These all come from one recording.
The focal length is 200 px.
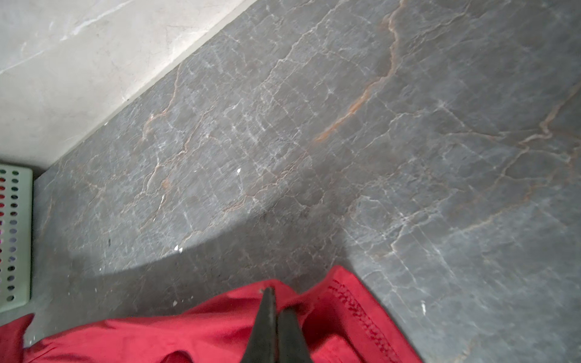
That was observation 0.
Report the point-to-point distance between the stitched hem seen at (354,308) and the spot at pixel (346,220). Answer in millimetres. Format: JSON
{"result_mm": 57}
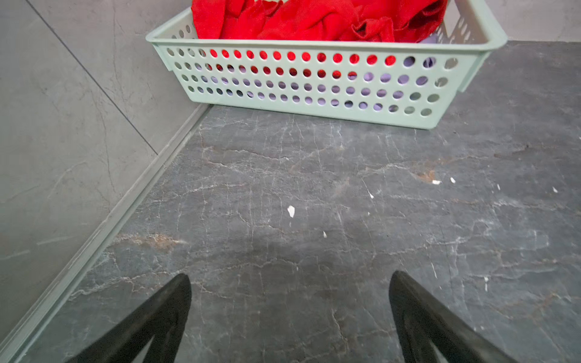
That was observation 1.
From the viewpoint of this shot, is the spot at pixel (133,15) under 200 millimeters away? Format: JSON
{"result": false}
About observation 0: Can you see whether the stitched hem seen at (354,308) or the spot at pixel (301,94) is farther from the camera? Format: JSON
{"result": "spot at pixel (301,94)"}
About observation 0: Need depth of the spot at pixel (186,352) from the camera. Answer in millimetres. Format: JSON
{"result_mm": 181}
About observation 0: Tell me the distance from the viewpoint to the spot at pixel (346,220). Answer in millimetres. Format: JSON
{"result_mm": 156}
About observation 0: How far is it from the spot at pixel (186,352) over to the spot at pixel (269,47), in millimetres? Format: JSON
{"result_mm": 280}
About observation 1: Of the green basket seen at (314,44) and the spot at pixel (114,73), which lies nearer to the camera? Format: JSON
{"result": "green basket seen at (314,44)"}
